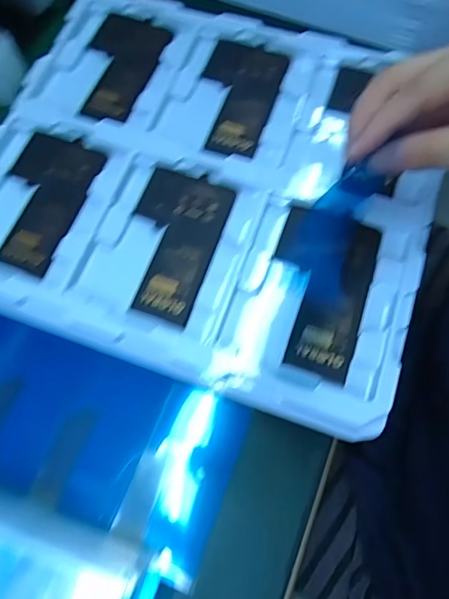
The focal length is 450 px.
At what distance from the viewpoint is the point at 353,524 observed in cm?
37.5

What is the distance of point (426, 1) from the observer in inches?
14.46

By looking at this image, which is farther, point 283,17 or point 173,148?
point 283,17

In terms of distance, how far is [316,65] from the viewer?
13.99 inches

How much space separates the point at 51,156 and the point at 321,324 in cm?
23.1

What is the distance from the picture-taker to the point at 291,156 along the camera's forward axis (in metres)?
0.322

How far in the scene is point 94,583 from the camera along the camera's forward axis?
9.72 inches

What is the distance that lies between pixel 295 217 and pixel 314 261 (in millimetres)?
35

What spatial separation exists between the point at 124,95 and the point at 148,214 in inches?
4.37

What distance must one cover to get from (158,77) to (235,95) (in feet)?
0.211

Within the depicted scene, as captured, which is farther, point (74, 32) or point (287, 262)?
point (74, 32)

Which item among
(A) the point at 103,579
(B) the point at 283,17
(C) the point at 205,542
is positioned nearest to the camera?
(A) the point at 103,579

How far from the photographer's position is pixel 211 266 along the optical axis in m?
0.300

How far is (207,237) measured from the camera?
305 mm

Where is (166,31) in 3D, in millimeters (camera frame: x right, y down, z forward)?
(-48, -226, 365)

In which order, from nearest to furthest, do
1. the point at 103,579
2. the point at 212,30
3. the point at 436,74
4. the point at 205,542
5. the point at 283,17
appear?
the point at 436,74
the point at 103,579
the point at 205,542
the point at 212,30
the point at 283,17

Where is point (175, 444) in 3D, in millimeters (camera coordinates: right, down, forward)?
(-33, 97, 307)

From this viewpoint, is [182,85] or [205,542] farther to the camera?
[182,85]

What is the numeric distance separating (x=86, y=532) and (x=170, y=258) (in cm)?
17.5

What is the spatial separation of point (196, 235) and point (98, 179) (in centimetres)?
8.4

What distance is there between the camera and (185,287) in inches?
11.53

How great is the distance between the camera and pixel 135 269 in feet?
0.985

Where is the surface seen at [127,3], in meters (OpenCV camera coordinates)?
(-0.083, -0.255, 0.370)
